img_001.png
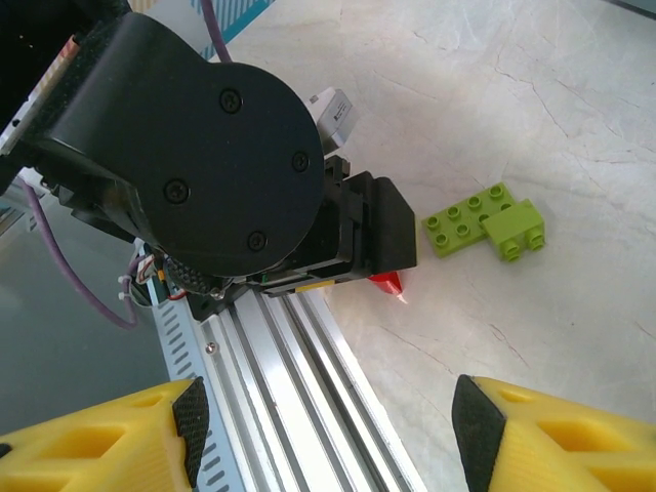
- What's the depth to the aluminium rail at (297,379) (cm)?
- 31.2 centimeters
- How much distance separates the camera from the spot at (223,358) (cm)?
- 35.0 centimeters
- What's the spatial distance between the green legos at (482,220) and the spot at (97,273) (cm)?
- 42.8 centimeters
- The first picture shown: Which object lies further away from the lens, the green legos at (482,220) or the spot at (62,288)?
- the spot at (62,288)
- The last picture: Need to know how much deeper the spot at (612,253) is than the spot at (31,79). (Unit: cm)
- 11.1 centimeters
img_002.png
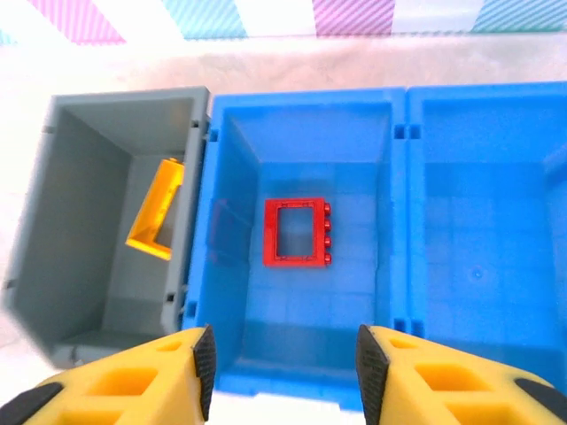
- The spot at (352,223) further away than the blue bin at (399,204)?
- yep
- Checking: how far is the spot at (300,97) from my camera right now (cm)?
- 27.1 centimeters
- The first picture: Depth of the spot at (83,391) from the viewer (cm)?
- 39.5 centimeters
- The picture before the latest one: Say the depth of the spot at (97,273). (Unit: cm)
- 47.5 centimeters
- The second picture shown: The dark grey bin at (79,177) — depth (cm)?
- 34.0 centimeters
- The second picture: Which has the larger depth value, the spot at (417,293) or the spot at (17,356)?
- the spot at (17,356)
